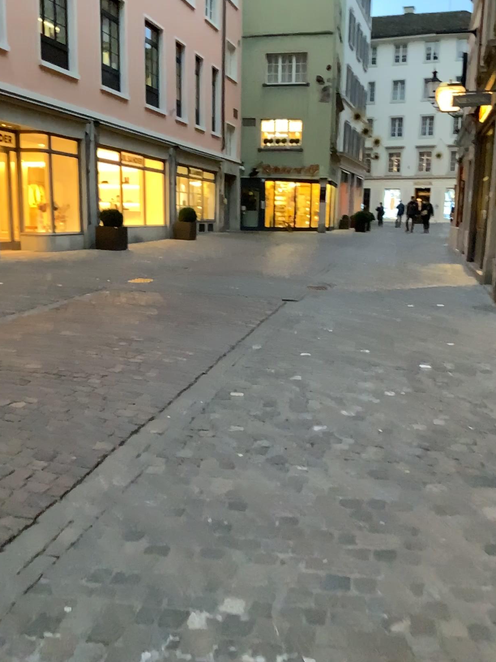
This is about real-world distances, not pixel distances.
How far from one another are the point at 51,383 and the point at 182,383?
901 mm

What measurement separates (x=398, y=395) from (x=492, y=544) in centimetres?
201

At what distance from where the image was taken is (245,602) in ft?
6.87

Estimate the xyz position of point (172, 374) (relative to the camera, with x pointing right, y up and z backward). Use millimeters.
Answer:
(-568, -332, -4912)

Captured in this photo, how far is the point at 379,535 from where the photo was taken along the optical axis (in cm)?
251

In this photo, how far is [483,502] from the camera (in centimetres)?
279

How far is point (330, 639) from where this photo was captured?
1.90m

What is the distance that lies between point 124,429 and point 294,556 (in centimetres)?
165

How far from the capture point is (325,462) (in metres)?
3.26

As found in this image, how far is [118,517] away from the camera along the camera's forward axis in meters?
2.68

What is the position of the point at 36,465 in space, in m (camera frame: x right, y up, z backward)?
(-1.03, -0.66, -3.16)

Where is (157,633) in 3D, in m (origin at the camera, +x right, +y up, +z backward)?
(-0.27, -0.91, -1.94)

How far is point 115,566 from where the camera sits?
2314 mm

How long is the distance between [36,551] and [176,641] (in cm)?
78

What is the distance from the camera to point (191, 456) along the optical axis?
132 inches

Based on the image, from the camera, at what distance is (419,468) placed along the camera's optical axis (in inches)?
124

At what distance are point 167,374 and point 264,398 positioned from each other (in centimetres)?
91
